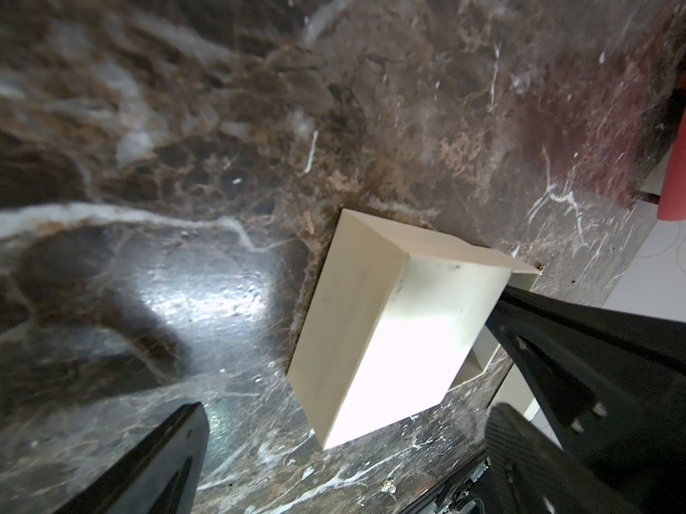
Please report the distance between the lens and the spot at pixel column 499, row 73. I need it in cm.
I'd say 12.8 centimeters.
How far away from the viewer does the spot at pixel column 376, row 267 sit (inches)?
About 3.6 inches from the camera.
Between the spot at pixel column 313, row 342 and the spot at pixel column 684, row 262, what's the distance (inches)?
About 30.6 inches, straight-line.
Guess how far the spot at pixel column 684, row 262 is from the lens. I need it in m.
About 0.538 meters from the camera.
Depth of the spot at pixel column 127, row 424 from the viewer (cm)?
Its depth is about 9.9 centimeters.
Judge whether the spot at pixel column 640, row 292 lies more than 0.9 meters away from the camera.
Nope
